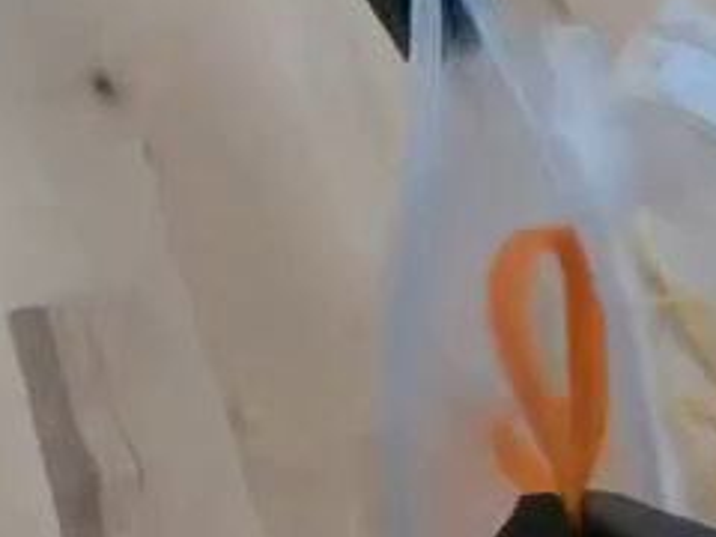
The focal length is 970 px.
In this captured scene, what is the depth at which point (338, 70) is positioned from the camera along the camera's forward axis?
289 millimetres

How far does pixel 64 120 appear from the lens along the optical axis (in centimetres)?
27.6

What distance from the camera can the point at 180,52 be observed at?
28.7 centimetres

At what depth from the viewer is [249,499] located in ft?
0.777

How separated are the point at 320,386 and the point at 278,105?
0.273ft

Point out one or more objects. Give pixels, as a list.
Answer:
- orange rubber band (550,377)

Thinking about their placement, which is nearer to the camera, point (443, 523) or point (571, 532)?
point (571, 532)

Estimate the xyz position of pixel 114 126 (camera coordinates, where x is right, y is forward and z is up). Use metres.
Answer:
(-0.065, 0.276, 0.037)

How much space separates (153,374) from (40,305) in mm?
34

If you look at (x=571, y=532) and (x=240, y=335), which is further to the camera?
(x=240, y=335)

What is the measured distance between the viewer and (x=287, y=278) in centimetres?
26.1

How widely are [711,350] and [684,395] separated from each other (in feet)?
0.053

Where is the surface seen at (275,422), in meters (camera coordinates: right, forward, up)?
(-0.020, 0.245, -0.039)

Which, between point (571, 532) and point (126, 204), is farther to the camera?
point (126, 204)

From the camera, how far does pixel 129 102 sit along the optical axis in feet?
0.916

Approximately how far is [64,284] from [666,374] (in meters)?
0.160

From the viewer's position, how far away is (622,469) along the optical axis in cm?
24.4

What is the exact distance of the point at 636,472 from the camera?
244mm
